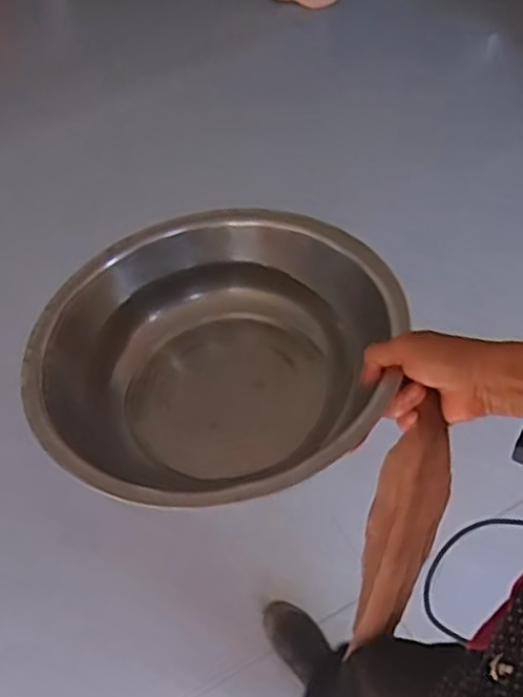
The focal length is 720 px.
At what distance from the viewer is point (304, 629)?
4.236 ft

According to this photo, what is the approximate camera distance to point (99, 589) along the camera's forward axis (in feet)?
4.43

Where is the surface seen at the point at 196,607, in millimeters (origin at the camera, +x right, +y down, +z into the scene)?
(-123, 493, 1358)

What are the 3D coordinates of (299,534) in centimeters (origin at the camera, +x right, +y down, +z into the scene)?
(7.4, 36.1, 139.3)

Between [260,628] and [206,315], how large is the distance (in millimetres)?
855

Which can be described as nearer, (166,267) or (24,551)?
(166,267)

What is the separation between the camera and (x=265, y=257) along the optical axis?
709 mm

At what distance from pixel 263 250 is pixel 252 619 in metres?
0.89

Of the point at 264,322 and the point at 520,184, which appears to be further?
the point at 520,184

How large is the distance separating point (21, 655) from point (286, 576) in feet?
1.69

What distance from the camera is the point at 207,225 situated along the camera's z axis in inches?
27.27

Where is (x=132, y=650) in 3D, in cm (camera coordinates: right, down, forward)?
(-23.6, 55.4, 130.4)

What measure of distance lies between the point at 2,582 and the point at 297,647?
0.57 metres

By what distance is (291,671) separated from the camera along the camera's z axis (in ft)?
4.13

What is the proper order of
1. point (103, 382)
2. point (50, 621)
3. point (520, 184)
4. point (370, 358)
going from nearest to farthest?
point (370, 358)
point (103, 382)
point (50, 621)
point (520, 184)

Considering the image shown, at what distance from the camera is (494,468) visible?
1108 mm

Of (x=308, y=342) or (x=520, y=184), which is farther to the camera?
(x=520, y=184)

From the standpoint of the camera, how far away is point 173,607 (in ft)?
4.43

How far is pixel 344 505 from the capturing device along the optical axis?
138.7 cm

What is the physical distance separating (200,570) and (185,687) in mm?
208

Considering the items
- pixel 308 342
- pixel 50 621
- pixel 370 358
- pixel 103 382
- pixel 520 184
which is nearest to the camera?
pixel 370 358

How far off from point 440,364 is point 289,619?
914 millimetres

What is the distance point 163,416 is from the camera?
68.6 centimetres
